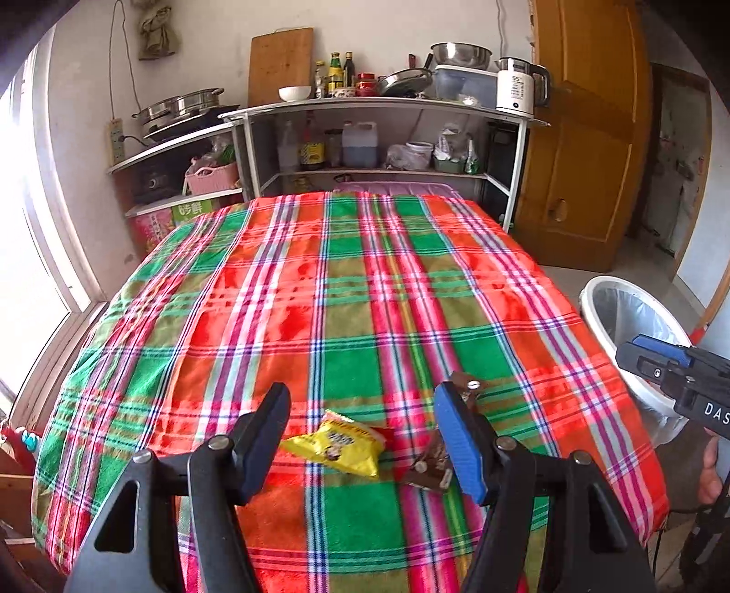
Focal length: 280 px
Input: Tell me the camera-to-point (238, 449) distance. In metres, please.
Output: 0.070 metres
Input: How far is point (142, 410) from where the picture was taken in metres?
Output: 0.170 metres
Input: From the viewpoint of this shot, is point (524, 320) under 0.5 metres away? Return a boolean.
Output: True
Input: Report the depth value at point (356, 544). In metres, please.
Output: 0.115 metres
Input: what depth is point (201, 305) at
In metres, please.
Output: 0.267 metres
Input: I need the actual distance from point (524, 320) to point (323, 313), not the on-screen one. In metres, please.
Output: 0.195 metres
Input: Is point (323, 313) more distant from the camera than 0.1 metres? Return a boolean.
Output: True
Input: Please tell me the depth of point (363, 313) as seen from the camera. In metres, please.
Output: 0.254 metres
